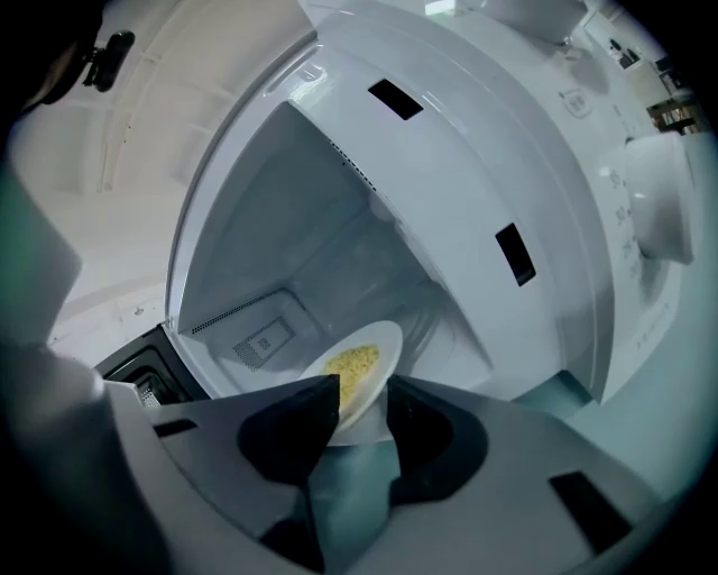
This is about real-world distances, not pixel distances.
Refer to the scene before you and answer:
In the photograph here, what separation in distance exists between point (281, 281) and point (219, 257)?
0.753 feet

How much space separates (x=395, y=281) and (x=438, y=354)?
0.238 metres

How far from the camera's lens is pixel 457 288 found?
6.2cm

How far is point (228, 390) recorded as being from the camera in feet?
0.578

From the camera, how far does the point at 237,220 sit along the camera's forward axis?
0.361 ft

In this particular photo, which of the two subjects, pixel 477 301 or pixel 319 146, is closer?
pixel 477 301

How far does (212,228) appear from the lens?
0.312 feet

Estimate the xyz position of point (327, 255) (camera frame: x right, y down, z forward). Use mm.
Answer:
(-75, -76, 361)

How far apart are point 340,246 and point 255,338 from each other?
0.818ft

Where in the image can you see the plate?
(387, 343)

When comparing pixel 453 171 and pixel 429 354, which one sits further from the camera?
pixel 429 354

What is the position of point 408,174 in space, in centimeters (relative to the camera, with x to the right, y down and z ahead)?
(1.8, -4.3, 5.4)

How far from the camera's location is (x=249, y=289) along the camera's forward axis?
26.6cm

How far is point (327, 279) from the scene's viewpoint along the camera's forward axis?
0.381 m

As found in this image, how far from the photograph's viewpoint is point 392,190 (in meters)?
0.058

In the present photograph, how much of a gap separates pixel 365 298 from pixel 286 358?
0.206 metres

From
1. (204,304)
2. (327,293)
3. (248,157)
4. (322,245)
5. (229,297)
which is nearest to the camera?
(248,157)

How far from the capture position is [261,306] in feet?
1.037
